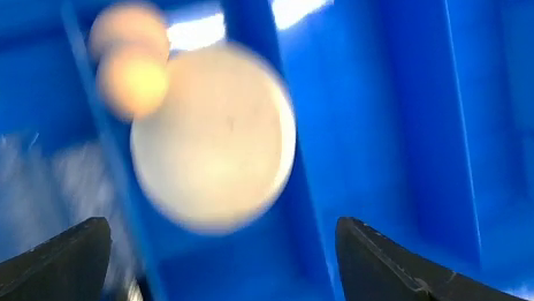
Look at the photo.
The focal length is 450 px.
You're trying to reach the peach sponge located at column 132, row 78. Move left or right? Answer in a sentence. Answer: Relative to the gripper, the peach sponge located at column 132, row 78 is on the left.
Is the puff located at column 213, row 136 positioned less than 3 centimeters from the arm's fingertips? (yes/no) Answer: no
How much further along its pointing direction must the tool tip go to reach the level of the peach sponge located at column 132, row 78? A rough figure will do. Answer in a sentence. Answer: Counting only the direction the gripper points, the peach sponge located at column 132, row 78 is ahead of the jaw tips by 7 centimeters.
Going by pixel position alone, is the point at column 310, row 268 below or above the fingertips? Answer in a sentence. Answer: The point at column 310, row 268 appears below the fingertips in the image.
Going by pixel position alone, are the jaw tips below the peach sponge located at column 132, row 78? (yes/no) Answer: Yes.
